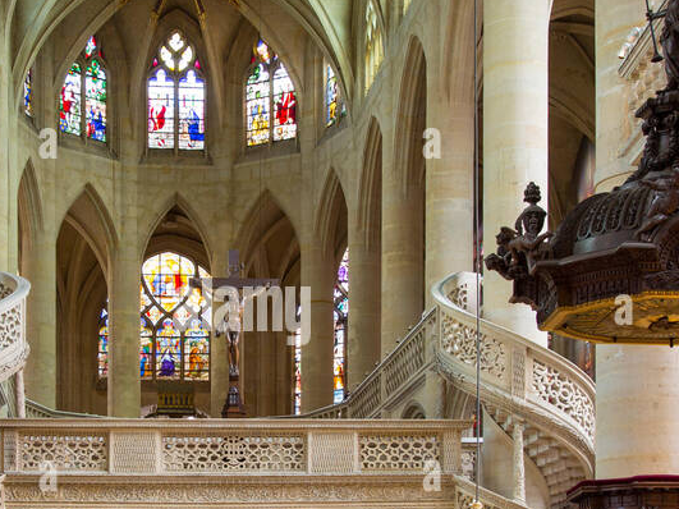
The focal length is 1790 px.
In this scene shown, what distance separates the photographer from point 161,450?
25643mm

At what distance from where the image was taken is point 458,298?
93.7 feet

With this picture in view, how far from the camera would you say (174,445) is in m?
25.9

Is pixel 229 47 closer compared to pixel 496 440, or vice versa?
pixel 496 440

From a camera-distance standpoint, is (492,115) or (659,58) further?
(492,115)

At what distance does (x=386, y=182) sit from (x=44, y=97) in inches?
514

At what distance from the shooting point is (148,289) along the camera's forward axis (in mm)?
56863

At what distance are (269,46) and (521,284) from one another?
3843 centimetres

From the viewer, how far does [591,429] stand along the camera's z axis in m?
24.7

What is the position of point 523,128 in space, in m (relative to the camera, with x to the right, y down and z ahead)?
(2.65, -1.81, 26.15)

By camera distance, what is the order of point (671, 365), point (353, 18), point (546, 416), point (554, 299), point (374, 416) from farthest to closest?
point (353, 18)
point (374, 416)
point (546, 416)
point (671, 365)
point (554, 299)

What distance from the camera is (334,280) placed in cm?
4843

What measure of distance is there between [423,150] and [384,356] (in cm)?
480

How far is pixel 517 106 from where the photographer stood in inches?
1034

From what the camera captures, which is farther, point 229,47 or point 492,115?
point 229,47

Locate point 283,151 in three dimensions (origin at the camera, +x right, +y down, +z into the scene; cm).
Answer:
(-160, -290, 5069)

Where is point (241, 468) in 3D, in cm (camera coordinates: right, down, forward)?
(-143, 312, 2587)

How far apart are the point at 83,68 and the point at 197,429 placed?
88.2 ft

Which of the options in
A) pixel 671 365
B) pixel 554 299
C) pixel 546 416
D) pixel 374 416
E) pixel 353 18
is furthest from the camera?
pixel 353 18

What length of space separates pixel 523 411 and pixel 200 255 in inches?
1315

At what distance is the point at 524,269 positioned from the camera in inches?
512

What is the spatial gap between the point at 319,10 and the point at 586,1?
12446 millimetres

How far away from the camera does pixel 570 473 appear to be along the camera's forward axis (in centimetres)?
2491
